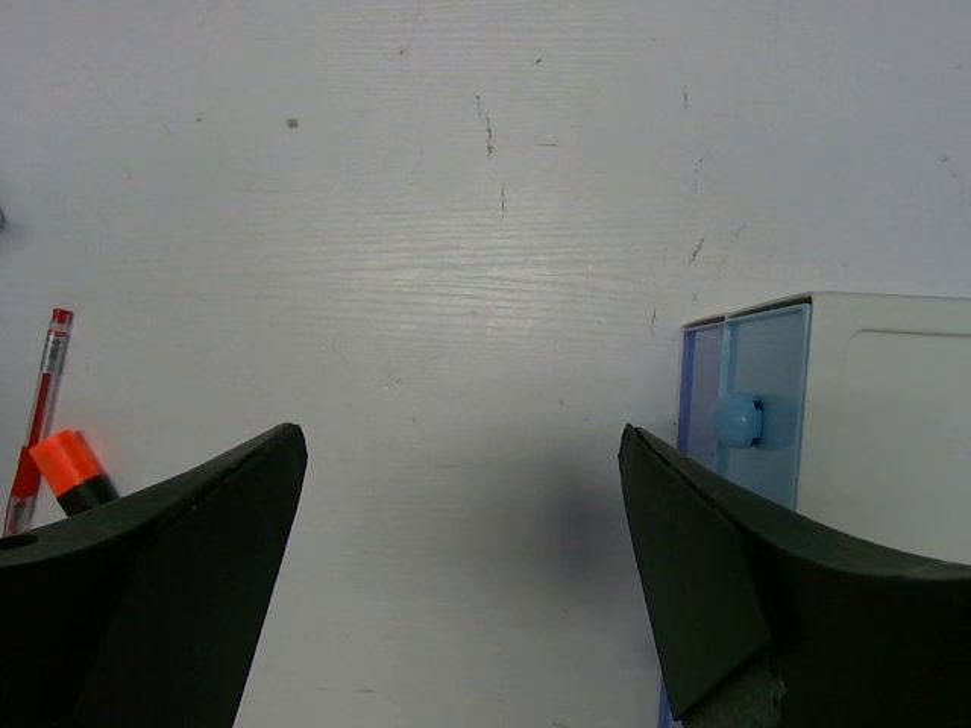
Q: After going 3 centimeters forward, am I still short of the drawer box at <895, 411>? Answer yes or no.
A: no
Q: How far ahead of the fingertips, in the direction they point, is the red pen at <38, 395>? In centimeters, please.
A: 12.8 centimeters
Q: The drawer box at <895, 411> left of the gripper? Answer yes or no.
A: no
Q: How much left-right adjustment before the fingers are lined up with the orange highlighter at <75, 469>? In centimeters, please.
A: left 23.0 centimeters
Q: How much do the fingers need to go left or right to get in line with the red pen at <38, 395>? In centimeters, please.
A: left 26.1 centimeters
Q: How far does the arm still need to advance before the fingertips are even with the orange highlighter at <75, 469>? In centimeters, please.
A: 8.7 centimeters
